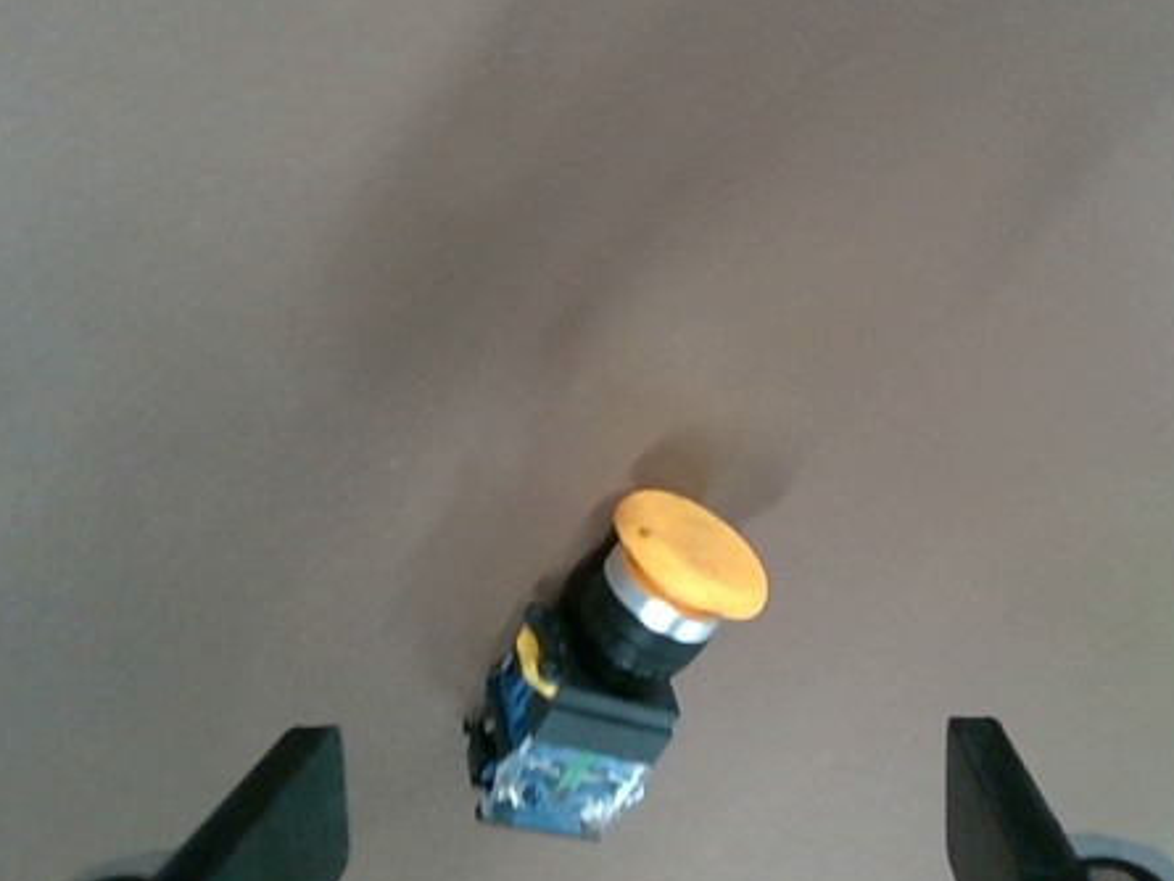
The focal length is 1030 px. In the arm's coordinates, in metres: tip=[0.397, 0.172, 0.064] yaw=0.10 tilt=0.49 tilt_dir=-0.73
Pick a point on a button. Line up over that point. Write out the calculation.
Button: at (629, 652)
Spot straight below the gripper: (554, 504)
Gap right in the image ≈ 0.008 m
Gap up in the image ≈ -0.023 m
Image right, in the arm's axes = (cos(yaw), sin(yaw)) = (cos(0.10), sin(0.10)) = (0.995, 0.100)
Image up, in the arm's axes = (-sin(yaw), cos(yaw)) = (-0.100, 0.995)
Move = gap right × image right + gap up × image up = 0.008 × (0.995, 0.100) + (-0.023) × (-0.100, 0.995) = (0.010, -0.022) m
New position = tip + move = (0.397, 0.172) + (0.010, -0.022) = (0.407, 0.150) m
Distance to move = √(0.010² + (-0.022)²) = 0.024 m
Already lined up (within 0.02 m)? 0.024 ≥ 0.02, so no
